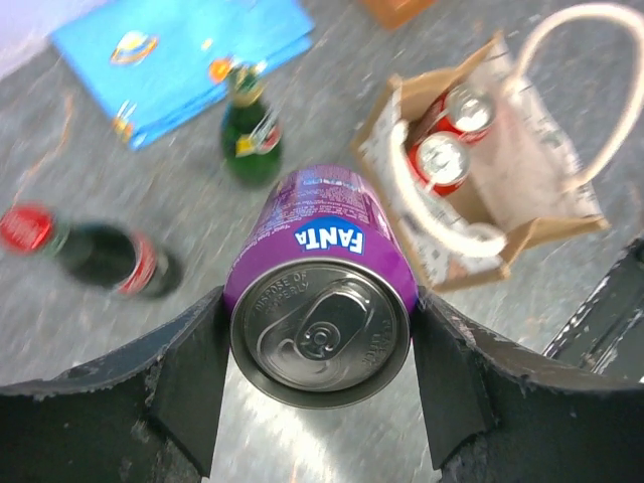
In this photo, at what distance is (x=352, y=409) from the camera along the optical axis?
0.448 meters

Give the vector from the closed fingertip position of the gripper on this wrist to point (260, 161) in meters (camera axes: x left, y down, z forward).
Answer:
(0.067, -0.100, 0.254)

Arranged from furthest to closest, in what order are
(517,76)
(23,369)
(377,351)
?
(23,369)
(517,76)
(377,351)

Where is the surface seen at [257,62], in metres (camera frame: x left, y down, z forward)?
(0.092, -0.231, 0.507)

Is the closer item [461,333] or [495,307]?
[461,333]

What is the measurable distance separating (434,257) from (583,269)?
9.34 inches

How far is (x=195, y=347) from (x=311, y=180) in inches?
3.39

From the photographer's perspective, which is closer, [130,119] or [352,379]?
[352,379]

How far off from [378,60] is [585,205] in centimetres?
32.3

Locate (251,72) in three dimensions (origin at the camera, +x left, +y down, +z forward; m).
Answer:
(0.061, -0.132, 0.307)

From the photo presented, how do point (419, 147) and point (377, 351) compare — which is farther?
point (419, 147)

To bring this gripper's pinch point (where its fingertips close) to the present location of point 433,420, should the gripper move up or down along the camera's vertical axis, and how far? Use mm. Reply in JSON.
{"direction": "down", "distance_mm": 33}

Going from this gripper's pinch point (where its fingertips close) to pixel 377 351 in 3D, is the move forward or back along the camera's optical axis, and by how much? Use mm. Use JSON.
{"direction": "back", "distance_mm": 28}

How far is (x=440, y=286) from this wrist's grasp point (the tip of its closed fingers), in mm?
345

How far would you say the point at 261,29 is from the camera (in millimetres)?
516

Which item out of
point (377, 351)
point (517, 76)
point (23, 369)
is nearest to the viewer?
point (377, 351)

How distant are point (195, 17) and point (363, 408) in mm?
529

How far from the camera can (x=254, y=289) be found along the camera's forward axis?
0.369 ft

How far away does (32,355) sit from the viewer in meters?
0.417

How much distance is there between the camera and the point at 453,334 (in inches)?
3.74

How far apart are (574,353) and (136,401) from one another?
0.557m

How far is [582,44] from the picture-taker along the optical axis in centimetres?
58.6

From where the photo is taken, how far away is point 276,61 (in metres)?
0.514

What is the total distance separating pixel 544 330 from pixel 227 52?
1.763 feet

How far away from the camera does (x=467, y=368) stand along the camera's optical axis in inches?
3.33

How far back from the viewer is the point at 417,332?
0.130 m

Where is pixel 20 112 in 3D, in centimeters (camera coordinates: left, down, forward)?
(36.8, -15.4, 46.4)
